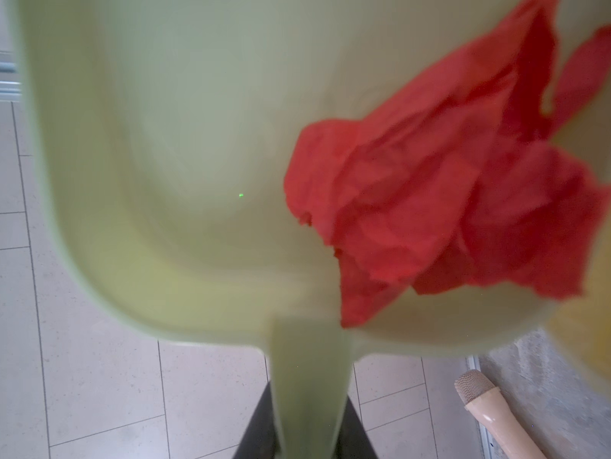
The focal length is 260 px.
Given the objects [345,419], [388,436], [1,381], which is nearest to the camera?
[345,419]

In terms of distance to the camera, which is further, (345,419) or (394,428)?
(394,428)

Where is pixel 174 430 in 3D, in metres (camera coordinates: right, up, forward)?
(-0.164, -0.235, 0.303)

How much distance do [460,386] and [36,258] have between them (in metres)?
0.556

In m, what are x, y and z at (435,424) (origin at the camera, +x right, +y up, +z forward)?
(0.206, -0.287, 0.392)

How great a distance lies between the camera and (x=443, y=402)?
40.1 cm

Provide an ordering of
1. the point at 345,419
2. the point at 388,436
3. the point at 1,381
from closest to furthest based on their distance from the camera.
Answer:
1. the point at 345,419
2. the point at 1,381
3. the point at 388,436

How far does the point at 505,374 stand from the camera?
0.330 m

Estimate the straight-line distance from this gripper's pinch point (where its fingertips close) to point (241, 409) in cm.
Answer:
29.7

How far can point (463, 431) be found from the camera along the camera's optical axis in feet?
1.325

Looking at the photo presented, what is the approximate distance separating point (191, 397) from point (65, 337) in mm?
162

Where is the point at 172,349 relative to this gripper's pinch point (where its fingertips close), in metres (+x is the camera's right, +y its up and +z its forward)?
(-0.167, -0.088, 0.225)

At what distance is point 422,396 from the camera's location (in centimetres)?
39.4

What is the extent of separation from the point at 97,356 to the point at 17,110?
11.66 inches

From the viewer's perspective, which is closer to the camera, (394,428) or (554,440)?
(554,440)

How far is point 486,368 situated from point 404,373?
0.111 metres

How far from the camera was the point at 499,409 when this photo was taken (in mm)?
302

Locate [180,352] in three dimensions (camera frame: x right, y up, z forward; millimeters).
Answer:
(-162, -148, 319)

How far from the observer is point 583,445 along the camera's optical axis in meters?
0.261

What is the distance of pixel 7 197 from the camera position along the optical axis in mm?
294

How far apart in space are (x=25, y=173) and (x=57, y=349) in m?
0.200

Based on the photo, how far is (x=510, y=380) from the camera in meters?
0.325

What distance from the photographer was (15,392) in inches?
10.54

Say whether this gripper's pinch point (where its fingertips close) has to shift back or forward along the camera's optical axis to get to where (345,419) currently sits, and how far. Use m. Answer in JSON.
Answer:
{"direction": "back", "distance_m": 0.021}

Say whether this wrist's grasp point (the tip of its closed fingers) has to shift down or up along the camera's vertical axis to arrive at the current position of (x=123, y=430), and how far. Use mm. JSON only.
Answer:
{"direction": "down", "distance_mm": 169}

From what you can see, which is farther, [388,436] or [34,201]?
[388,436]

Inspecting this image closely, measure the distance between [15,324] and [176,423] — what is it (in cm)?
21.3
